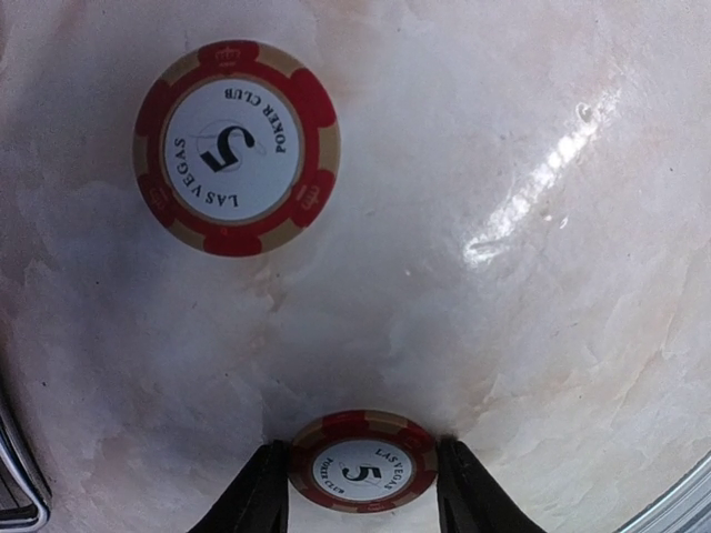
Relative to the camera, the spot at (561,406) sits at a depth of 8.9 cm.
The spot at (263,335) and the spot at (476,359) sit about 4.7 cm from each other.
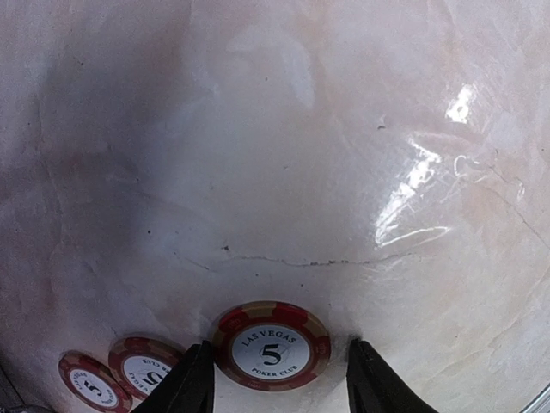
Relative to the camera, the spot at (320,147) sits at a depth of 7.6 cm.
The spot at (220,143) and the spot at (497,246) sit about 9.3 cm from each other.
